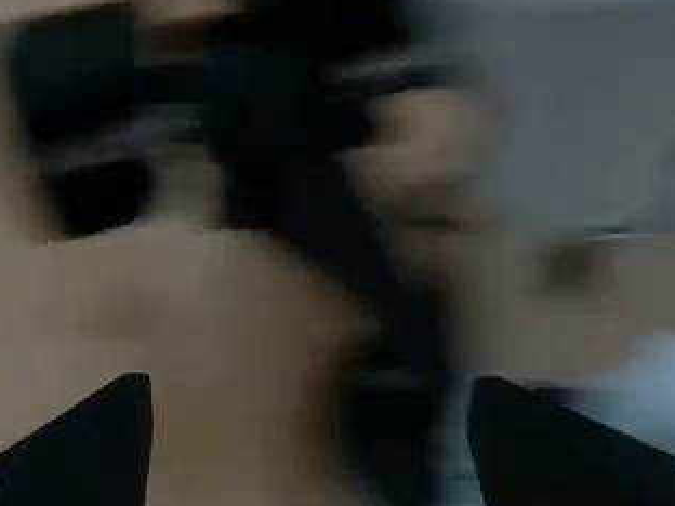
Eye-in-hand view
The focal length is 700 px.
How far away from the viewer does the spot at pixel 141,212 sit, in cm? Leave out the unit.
18.0

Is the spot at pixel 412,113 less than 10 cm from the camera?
no

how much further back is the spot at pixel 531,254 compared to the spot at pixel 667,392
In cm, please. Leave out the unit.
4.4

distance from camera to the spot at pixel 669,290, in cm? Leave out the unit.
24.0

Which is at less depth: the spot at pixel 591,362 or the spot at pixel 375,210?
spot at pixel 375,210

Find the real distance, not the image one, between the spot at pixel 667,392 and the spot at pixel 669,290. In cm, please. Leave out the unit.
4.5

